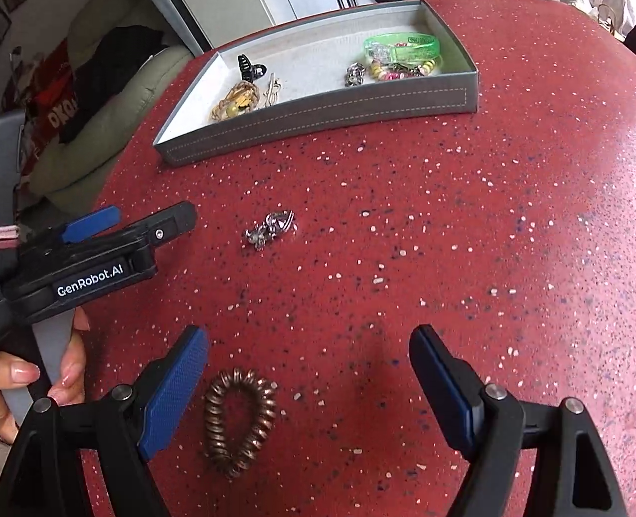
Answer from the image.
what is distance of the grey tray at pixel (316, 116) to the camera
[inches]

8.6 inches.

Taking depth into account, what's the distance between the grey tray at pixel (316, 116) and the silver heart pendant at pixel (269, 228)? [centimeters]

9.8 centimeters.

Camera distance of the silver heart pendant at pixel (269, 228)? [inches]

7.6 inches.

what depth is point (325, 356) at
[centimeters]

15.2 centimeters.

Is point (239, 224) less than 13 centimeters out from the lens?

No.

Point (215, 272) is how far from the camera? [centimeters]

20.1 centimeters.

